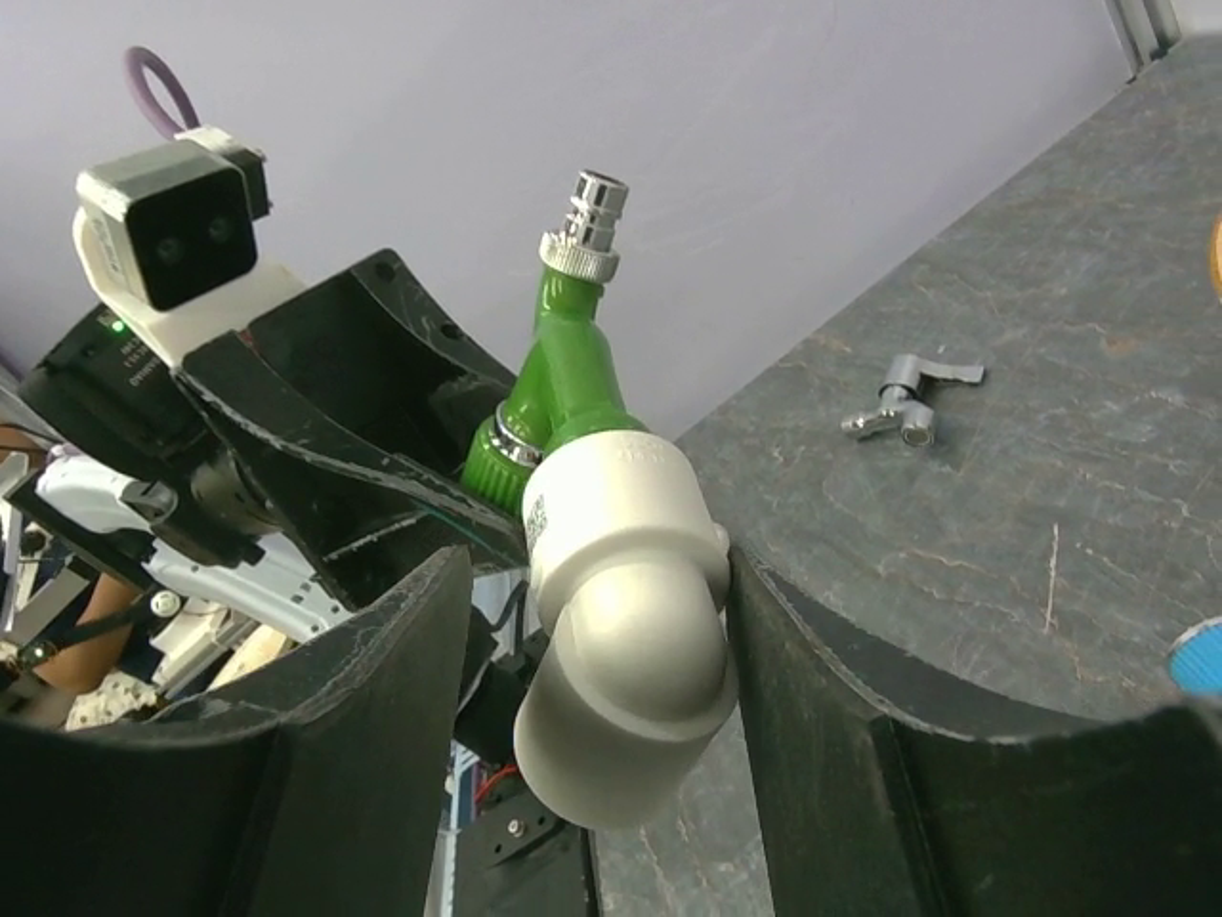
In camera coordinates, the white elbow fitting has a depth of 123 millimeters.
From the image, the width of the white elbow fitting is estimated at 32 millimeters.
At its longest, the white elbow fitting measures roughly 74 millimeters.
